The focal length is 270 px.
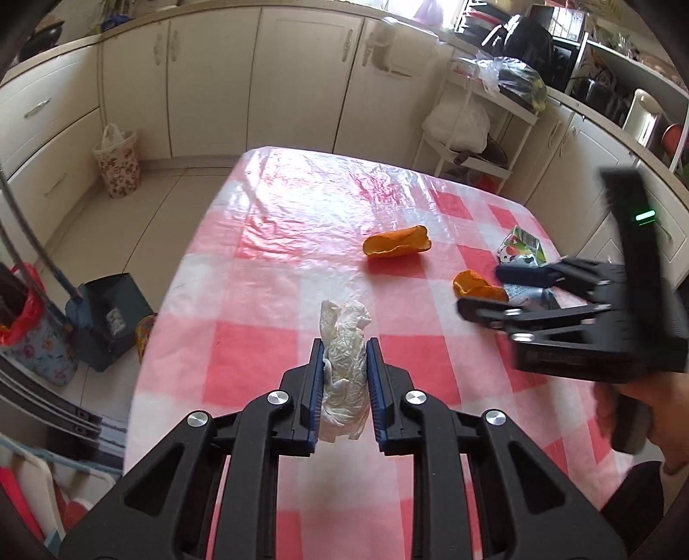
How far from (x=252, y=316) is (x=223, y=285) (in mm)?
34

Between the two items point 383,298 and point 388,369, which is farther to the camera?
point 383,298

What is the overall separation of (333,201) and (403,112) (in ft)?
2.872

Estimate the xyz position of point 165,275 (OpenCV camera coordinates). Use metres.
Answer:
(-0.522, -0.012, 0.659)

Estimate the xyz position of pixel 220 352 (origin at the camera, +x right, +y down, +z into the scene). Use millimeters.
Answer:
(-73, 44, 144)

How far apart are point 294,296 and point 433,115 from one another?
924mm

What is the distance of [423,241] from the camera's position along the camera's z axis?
23.4cm

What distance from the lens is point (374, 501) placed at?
0.104 metres

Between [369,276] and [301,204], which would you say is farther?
[301,204]

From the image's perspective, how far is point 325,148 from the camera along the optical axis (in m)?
1.018

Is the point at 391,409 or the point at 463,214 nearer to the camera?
the point at 391,409

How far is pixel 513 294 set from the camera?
198 millimetres

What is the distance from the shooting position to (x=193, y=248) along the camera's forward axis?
189mm

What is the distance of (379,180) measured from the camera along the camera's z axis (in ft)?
1.055

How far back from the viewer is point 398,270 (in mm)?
224

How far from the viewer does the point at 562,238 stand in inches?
27.07

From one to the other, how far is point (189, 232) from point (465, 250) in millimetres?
838

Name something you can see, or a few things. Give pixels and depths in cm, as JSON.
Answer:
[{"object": "crumpled white tissue", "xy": [345, 365], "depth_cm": 11.3}, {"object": "bench", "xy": [301, 203], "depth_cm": 25.6}]
